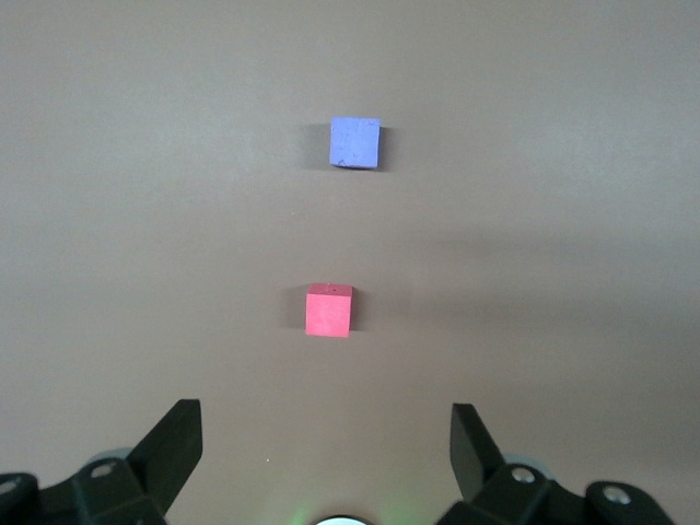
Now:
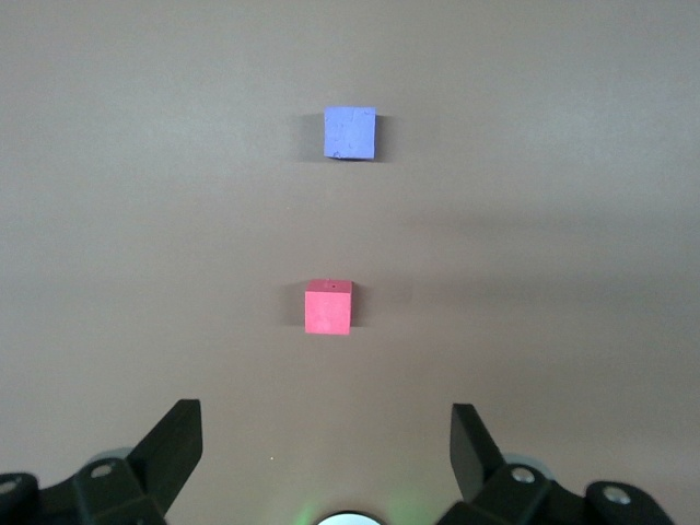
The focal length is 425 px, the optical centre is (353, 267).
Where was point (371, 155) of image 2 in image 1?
[374, 165]
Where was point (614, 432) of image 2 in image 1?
[605, 441]
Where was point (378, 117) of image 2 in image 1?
[382, 128]
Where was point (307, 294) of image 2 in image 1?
[309, 297]
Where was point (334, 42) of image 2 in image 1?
[341, 56]
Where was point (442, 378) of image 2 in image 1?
[438, 384]
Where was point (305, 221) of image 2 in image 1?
[309, 226]
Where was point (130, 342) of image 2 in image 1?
[133, 341]
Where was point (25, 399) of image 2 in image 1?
[26, 396]
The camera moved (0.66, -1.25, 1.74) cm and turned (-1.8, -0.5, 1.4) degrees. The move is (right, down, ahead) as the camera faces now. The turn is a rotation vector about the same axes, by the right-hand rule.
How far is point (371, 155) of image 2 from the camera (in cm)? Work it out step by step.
Match in image 1: (374, 165)
Lens distortion: small
Corrected for the turn = (374, 165) rotated by (1.8, 0.5, -1.4) degrees = (375, 150)
Disparity in y = 150 - 155 = -5 px, too small to triangulate
Depth ≈ 51.7 cm
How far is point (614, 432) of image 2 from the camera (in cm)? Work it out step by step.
Match in image 1: (605, 441)
Lens distortion: small
Corrected for the turn = (605, 441) rotated by (1.8, 0.5, -1.4) degrees = (611, 420)
Disparity in y = 420 - 432 = -12 px
Pixels from centre = 420 - 267 = 153 px
Depth = (focal length · move down - pixels from centre · move ahead) / disparity = (425 · (-1.25) - 153 · 1.74) / (-12) = (-531.25 - 266.22) / (-12) = -797.47 / (-12) = 66.5 cm
